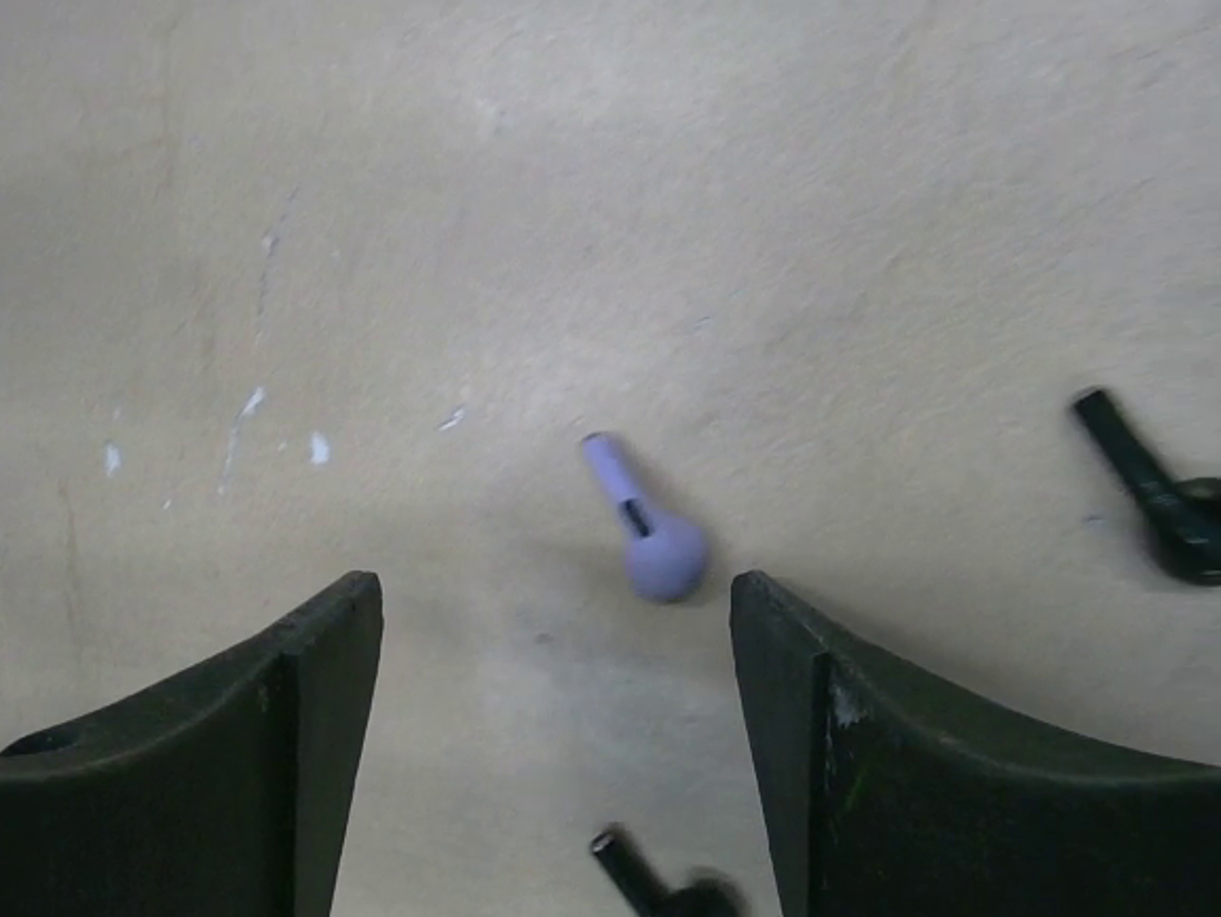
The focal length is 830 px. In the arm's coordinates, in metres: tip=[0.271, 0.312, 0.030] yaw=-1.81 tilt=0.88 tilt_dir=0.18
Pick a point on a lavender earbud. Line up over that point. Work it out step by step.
Lavender earbud: at (664, 554)
Where the gripper would land: (597, 574)
Error right in the image ≈ 0.015 m
Error up in the image ≈ 0.006 m
Image right, in the arm's axes = (cos(yaw), sin(yaw)) = (cos(-1.81), sin(-1.81)) = (-0.237, -0.972)
Image up, in the arm's axes = (-sin(yaw), cos(yaw)) = (0.972, -0.237)
Move = error right × image right + error up × image up = 0.015 × (-0.237, -0.972) + 0.006 × (0.972, -0.237) = (0.002, -0.016) m
Target = tip + move = (0.271, 0.312) + (0.002, -0.016) = (0.273, 0.296) m
Length of the move = √(0.002² + (-0.016)²) = 0.016 m
Lined up already (within 0.02 m)? 0.016 < 0.02, so yes
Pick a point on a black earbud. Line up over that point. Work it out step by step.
Black earbud: at (1186, 512)
Where the gripper would land: (597, 574)
Error right in the image ≈ 0.093 m
Error up in the image ≈ 0.018 m
Image right, in the arm's axes = (cos(yaw), sin(yaw)) = (cos(-1.81), sin(-1.81)) = (-0.237, -0.972)
Image up, in the arm's axes = (-sin(yaw), cos(yaw)) = (0.972, -0.237)
Move = error right × image right + error up × image up = 0.093 × (-0.237, -0.972) + 0.018 × (0.972, -0.237) = (-0.005, -0.095) m
Target = tip + move = (0.271, 0.312) + (-0.005, -0.095) = (0.266, 0.217) m
Length of the move = √((-0.005)² + (-0.095)²) = 0.095 m
Lined up already (within 0.02 m)? 0.095 ≥ 0.02, so no
